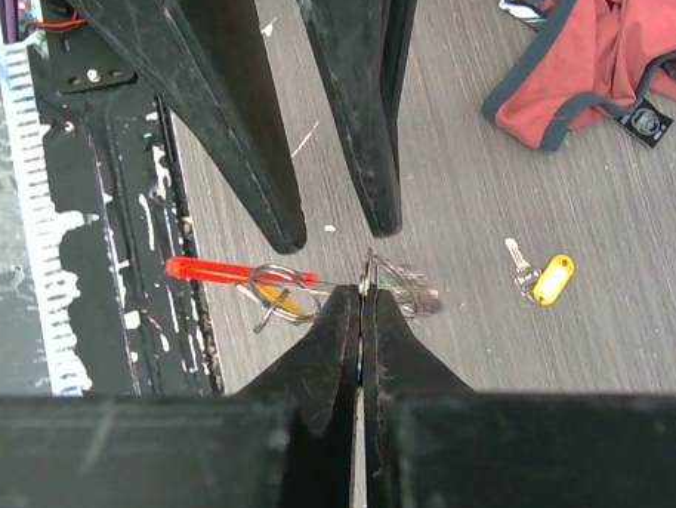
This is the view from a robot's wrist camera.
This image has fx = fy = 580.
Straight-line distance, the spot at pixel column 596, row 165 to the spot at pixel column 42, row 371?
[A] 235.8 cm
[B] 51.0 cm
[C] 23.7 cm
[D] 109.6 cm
B
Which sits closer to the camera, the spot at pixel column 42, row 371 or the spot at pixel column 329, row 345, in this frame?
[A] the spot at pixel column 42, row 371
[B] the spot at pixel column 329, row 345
B
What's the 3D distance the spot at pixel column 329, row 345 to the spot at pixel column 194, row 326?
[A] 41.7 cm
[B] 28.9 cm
A
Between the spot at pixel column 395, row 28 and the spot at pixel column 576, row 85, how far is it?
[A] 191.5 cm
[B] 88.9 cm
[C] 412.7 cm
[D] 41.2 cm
D
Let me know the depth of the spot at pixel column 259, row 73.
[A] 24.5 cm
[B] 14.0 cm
B
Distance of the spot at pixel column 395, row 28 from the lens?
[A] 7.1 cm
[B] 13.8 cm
B
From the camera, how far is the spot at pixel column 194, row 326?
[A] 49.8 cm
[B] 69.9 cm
A
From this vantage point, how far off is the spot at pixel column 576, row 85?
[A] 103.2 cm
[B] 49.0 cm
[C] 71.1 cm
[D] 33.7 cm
B
